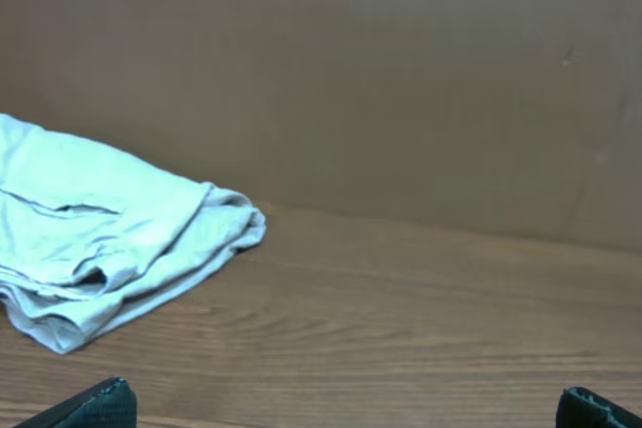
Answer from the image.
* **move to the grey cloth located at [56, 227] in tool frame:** left by 269 mm, down by 90 mm, forward by 301 mm
